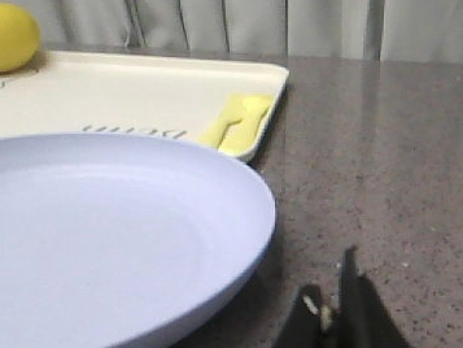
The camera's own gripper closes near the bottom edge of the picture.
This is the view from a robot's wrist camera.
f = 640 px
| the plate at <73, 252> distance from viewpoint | 32.2cm |
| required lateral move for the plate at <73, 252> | left |
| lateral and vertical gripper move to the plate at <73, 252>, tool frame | left 13.0cm / down 8.7cm |
